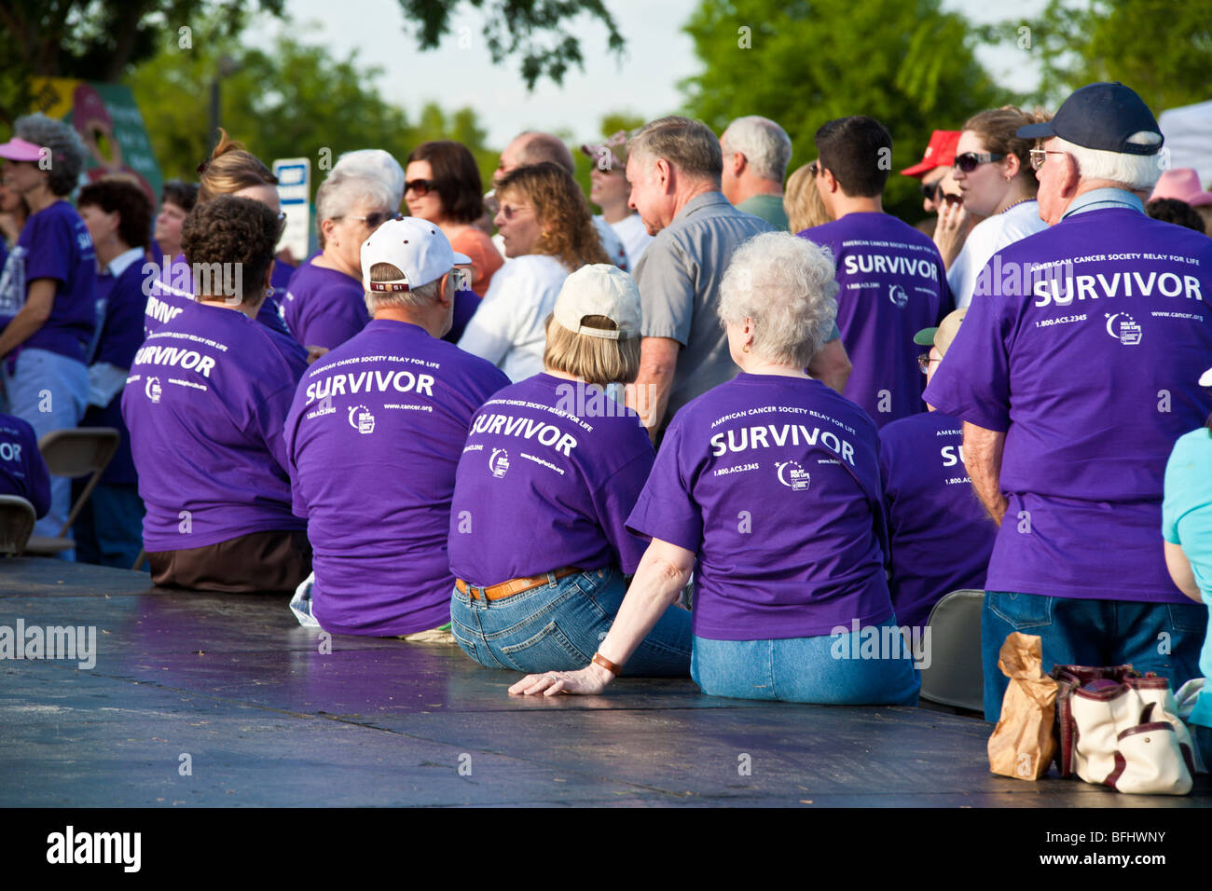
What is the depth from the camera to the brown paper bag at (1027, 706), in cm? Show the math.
Opposite edges: (1035, 635), (1016, 778)
Physical span across the view: about 35.1 cm
Span in the image = sqrt((1035 - 1016)^2 + (778 - 635)^2) = 144 px
Focal length: about 1600 px
Depth = focal length * physical span / span in the image = 1600 * 35.1 / 144 = 390.0 cm
